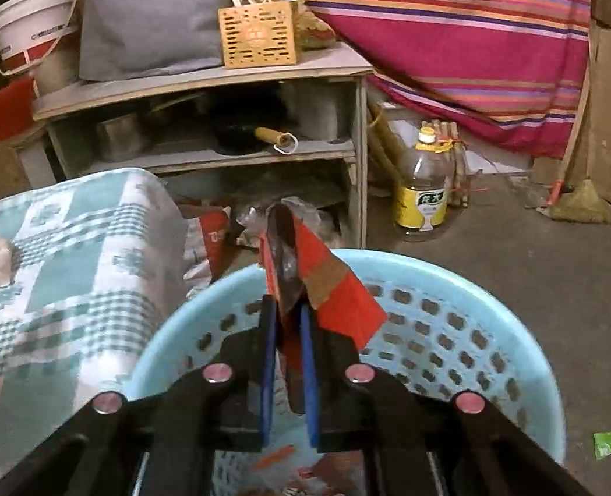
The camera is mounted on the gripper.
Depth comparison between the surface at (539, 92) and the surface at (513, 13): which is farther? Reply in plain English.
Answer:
I'd go with the surface at (539, 92).
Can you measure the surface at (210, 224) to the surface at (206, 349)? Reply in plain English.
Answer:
Around 74.2 centimeters.
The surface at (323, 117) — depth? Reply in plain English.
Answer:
73.9 centimeters or so.
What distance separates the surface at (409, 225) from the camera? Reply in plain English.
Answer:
The depth is 101.8 centimeters.
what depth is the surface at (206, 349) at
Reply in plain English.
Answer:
Its depth is about 23.7 centimeters.
